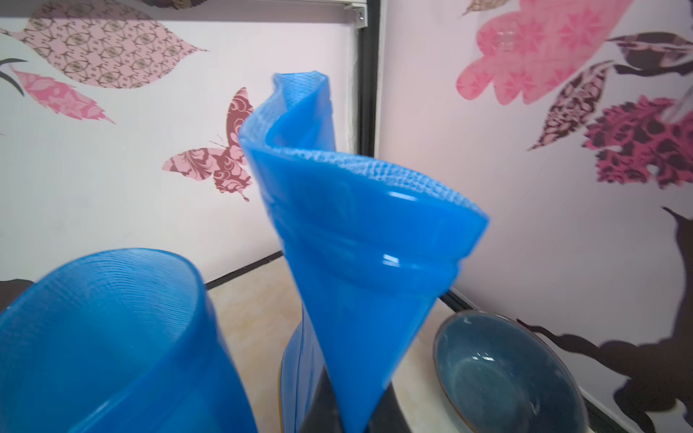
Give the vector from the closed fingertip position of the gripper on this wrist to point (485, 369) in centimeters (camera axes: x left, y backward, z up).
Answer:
(-17.7, -21.8, -14.3)

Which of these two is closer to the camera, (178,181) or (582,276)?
(582,276)

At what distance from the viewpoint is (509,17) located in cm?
29.9

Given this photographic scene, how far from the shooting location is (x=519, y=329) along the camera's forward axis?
0.30m

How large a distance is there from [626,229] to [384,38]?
18.01 inches

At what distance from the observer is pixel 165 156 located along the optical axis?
0.38 m

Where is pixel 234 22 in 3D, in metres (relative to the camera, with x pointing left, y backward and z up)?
(0.171, -0.365, 0.264)

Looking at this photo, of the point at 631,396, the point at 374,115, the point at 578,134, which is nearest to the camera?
the point at 578,134

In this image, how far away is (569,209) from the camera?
1.000 ft

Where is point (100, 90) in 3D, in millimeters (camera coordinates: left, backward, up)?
(324, -316, 147)

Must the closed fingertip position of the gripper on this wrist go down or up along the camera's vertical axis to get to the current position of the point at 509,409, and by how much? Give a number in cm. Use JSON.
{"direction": "down", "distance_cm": 16.6}

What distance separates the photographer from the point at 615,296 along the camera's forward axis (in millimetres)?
290

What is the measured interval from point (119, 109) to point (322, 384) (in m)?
0.44

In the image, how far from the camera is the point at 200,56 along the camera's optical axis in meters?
0.36

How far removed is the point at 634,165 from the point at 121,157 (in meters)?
0.63

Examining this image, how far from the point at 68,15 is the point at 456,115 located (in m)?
0.52

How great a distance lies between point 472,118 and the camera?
1.228 ft

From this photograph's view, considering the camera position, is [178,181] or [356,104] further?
[356,104]

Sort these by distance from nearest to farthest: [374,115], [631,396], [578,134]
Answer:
[578,134], [631,396], [374,115]

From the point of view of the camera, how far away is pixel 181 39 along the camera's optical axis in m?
0.34

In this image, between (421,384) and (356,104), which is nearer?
(421,384)

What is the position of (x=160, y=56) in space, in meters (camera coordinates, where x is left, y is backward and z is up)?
(0.261, -0.336, 0.199)

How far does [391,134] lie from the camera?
53.8 centimetres

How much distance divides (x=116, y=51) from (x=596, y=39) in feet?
1.81

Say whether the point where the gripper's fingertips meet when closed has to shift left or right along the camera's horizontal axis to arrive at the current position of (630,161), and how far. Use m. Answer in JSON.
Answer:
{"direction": "right", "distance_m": 0.289}

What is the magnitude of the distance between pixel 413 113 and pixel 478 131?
0.14m

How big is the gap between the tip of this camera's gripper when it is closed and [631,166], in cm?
34.2
